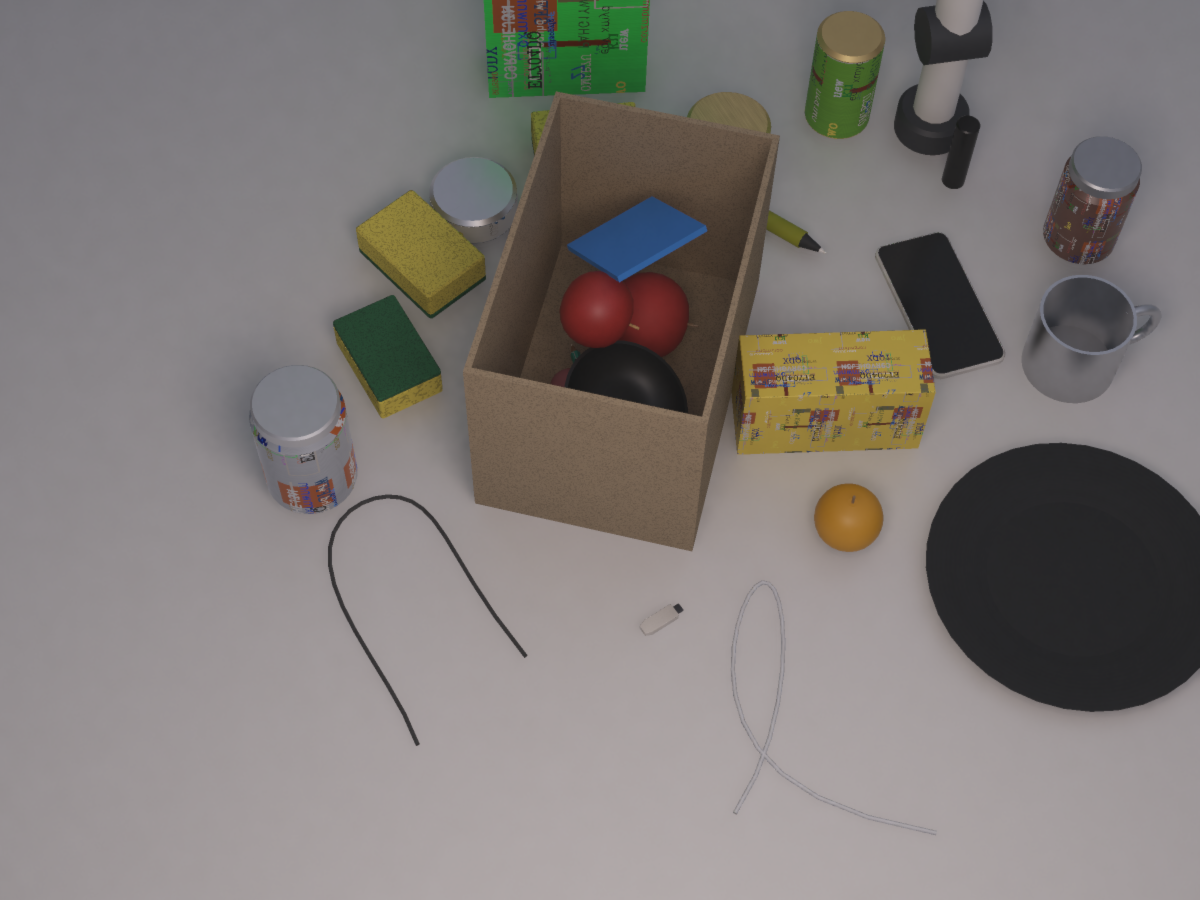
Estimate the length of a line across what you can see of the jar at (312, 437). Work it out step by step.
Real size ≈ 7.8 cm
Edge pixels: (257, 448), (349, 430)
Size in the image = √((349 − 257)² + (448 − 430)²) = 94 px
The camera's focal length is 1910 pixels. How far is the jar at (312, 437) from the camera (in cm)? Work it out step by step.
Distance from the camera = focal length × real size ÷ size in the image = 1910 × 7.8 ÷ 94 = 158.5 cm
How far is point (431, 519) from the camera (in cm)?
170.6
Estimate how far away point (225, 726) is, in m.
1.608
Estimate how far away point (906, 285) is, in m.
1.834
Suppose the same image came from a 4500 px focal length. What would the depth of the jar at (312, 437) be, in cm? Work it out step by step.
Distance from the camera = focal length × real size ÷ size in the image = 4500 × 7.8 ÷ 94 = 373.4 cm
